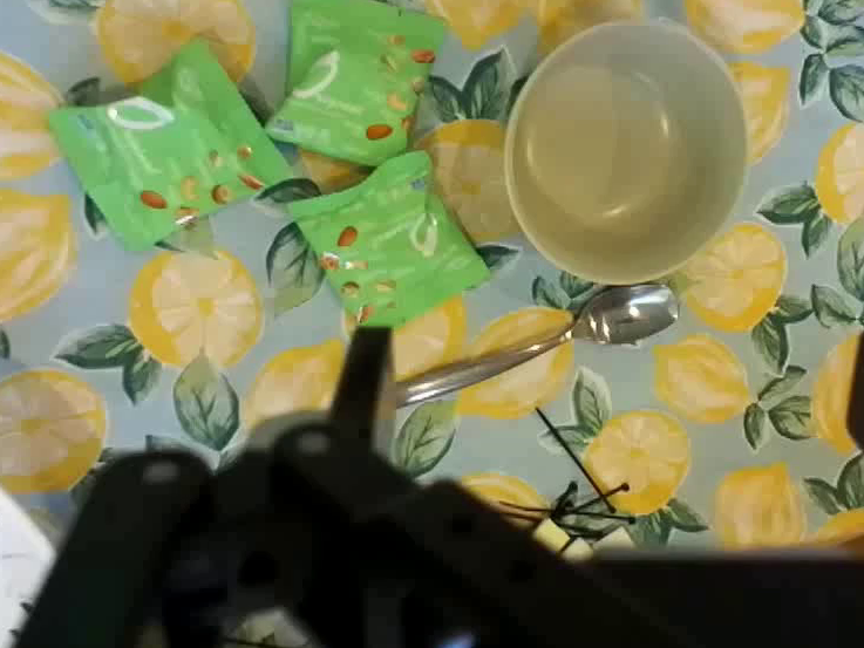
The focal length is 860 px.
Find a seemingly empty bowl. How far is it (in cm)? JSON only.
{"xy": [626, 152], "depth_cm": 53.0}
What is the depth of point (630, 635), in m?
0.07
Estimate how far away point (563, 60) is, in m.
0.48
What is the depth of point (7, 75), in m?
0.45
